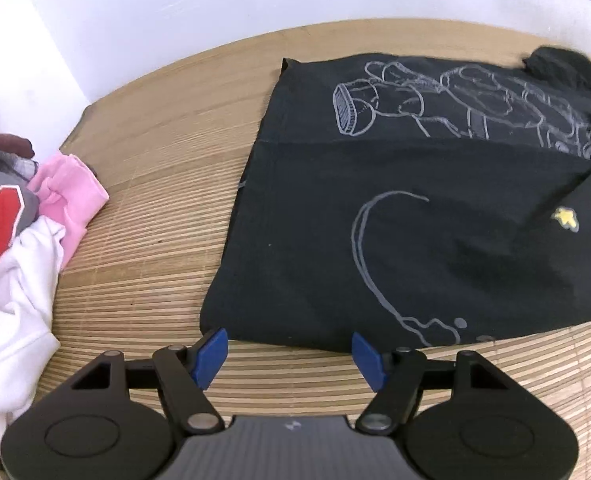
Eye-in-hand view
Estimate the camera's range to the white wall at column 175, row 29.
49.9 cm.
What's the range from the camera to pixel column 191, row 433?
5.2 cm.
distance camera the black T-shirt at column 393, row 220
20.2 cm.
Identify whichever of pixel column 153, row 383 and the bamboo mat at column 156, row 236 lies farther from the camera.
The bamboo mat at column 156, row 236.
camera to pixel column 114, row 71 distance pls
54.9 cm.
What's the distance to pixel column 339, row 355 from the camera position?
16.1 cm.
Pixel column 307, row 388 — depth?
15.3 cm.
